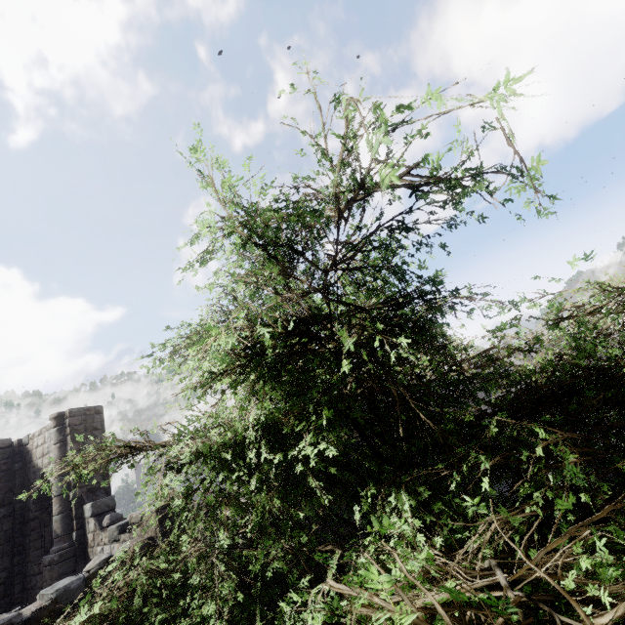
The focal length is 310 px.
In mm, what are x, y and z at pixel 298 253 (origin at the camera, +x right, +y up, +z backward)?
(-114, 477, -2521)

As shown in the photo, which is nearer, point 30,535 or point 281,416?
point 281,416

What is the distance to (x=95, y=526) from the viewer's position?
10.9m

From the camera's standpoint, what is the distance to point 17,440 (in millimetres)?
14320

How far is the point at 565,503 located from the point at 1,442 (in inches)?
797

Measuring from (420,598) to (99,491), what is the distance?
14.2m

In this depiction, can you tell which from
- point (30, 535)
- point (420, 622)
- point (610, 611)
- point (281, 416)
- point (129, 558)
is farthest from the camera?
point (30, 535)

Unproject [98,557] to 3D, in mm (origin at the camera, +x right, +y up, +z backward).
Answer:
(-5605, -6397, -8172)

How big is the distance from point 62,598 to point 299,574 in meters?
6.23

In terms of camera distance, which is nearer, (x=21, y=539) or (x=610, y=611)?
(x=610, y=611)

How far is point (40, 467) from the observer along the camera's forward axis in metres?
13.4

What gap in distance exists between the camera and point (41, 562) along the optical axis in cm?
1223

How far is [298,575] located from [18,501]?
1565cm

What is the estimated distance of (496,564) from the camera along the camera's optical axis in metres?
2.39

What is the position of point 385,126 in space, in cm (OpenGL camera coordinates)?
(27, 69, -116)

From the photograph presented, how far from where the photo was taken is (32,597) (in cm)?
1219

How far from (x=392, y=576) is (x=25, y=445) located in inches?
769

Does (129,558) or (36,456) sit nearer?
(129,558)

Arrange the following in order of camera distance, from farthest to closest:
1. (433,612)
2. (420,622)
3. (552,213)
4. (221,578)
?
(221,578), (552,213), (433,612), (420,622)

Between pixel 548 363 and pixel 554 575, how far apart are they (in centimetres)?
291

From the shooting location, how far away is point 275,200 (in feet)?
7.38

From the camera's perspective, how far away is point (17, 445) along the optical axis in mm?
14250

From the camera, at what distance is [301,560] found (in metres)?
5.12
